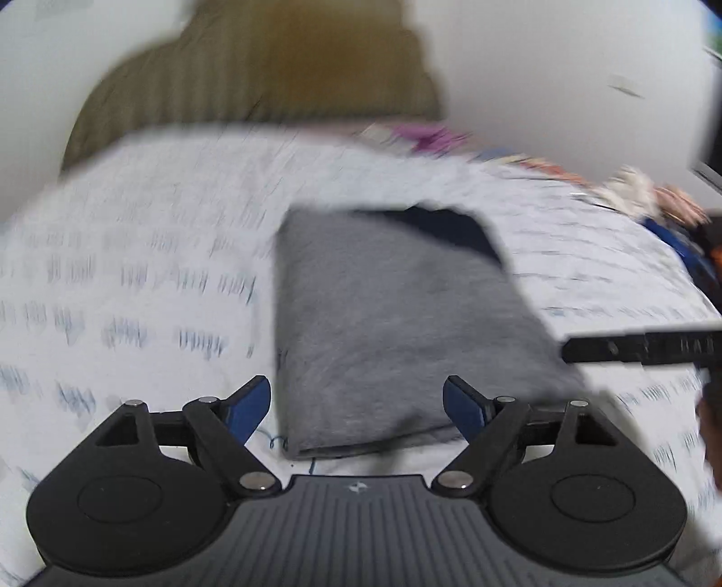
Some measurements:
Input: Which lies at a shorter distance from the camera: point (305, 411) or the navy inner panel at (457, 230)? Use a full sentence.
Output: In the comparison between point (305, 411) and the navy inner panel at (457, 230), the closer to the camera is point (305, 411).
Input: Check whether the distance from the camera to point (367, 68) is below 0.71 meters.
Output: No
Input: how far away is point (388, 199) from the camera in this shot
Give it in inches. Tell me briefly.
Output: Along the camera's viewing axis, point (388, 199) is 17.1 inches out.
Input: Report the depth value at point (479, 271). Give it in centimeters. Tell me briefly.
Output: From the lens, point (479, 271) is about 25.0 centimeters away.
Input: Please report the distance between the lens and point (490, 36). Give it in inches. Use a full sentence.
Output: Seen from the camera, point (490, 36) lies at a depth of 57.7 inches.
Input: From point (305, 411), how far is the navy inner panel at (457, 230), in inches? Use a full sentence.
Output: The distance from point (305, 411) to the navy inner panel at (457, 230) is 9.1 inches.
